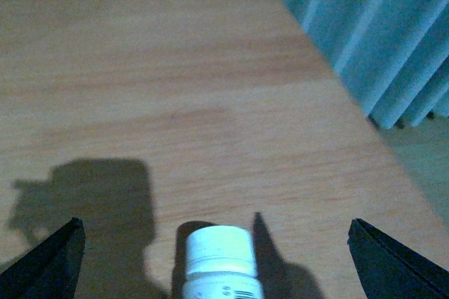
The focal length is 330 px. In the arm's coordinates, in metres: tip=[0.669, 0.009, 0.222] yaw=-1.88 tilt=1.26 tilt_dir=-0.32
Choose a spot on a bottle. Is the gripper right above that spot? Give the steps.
Bottle: at (222, 288)
Going straight down, the gripper lands at: (208, 257)
Gap right in the picture ≈ 0.005 m
Gap up in the picture ≈ -0.011 m
Picture right, in the arm's axes = (cos(yaw), sin(yaw)) = (cos(-1.88), sin(-1.88)) = (-0.304, -0.953)
Picture up, in the arm's axes = (-sin(yaw), cos(yaw)) = (0.953, -0.304)
Move = gap right × picture right + gap up × picture up = 0.005 × (-0.304, -0.953) + (-0.011) × (0.953, -0.304) = (-0.012, -0.001) m
Target = tip + move = (0.669, 0.009) + (-0.012, -0.001) = (0.657, 0.008) m
Distance to move = √((-0.012)² + (-0.001)²) = 0.012 m
Lined up (within 0.02 m)? 0.012 < 0.02, so yes
